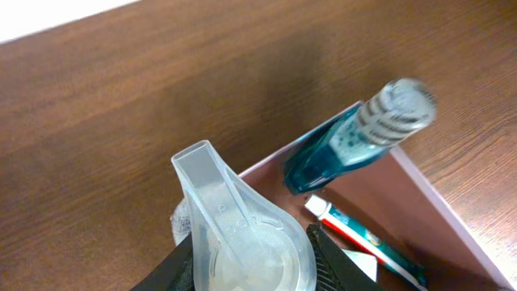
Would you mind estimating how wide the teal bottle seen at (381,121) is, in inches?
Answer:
Around 1.5 in
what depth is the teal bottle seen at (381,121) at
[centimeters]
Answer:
Around 14.8 cm
